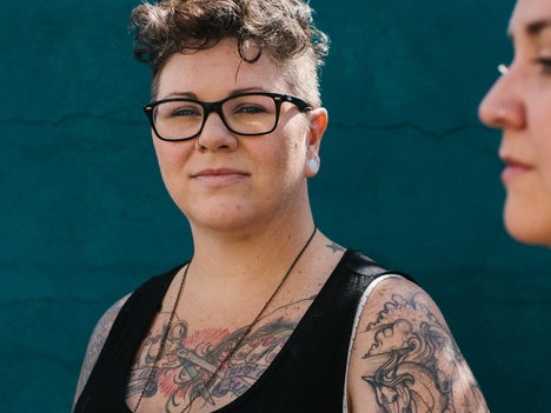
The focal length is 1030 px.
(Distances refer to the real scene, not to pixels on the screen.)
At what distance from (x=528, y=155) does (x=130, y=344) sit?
1464mm

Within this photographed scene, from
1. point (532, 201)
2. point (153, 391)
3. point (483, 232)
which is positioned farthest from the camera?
point (483, 232)

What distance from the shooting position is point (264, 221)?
7.78 feet

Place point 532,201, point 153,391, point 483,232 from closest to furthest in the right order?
point 532,201, point 153,391, point 483,232

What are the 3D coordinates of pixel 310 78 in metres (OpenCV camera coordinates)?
(0.08, -0.31, 2.51)

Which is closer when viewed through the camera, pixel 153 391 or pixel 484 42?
pixel 153 391

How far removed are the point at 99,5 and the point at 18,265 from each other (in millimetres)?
809

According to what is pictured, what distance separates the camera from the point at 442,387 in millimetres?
2049

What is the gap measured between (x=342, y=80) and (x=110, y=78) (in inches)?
27.2

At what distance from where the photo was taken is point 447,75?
2.97 m

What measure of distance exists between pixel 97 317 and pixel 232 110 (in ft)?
3.25

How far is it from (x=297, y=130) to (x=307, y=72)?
175mm

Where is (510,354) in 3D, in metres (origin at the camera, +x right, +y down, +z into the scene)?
(0.66, 0.42, 2.85)

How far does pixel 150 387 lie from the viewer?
2.30 m

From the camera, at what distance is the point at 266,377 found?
6.91 feet

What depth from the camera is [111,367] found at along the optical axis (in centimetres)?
243

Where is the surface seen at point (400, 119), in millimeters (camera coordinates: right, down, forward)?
(362, -251, 2978)

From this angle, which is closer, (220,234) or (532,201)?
(532,201)

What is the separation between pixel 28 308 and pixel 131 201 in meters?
0.44

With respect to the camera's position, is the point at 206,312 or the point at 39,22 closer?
the point at 206,312

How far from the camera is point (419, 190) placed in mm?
2948

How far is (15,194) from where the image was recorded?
3127 mm

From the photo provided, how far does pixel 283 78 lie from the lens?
7.91 ft
